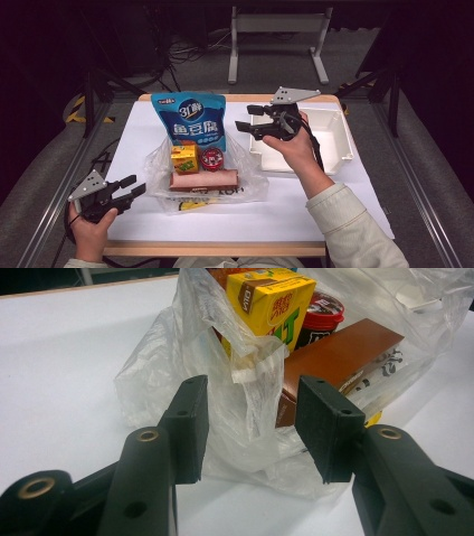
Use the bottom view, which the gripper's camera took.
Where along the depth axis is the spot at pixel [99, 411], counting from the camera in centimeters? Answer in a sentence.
From the viewpoint of this photo, the spot at pixel [99, 411] is 21.0 centimetres away.
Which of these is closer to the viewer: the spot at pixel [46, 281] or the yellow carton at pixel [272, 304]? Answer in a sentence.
Between the spot at pixel [46, 281] and the yellow carton at pixel [272, 304], the one that comes first in depth is the yellow carton at pixel [272, 304].
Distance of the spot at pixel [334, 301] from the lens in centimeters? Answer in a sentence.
The distance between the lens and the spot at pixel [334, 301] is 25.1 centimetres.
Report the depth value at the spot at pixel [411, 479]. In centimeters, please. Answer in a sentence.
The distance between the lens and the spot at pixel [411, 479] is 5.4 centimetres.
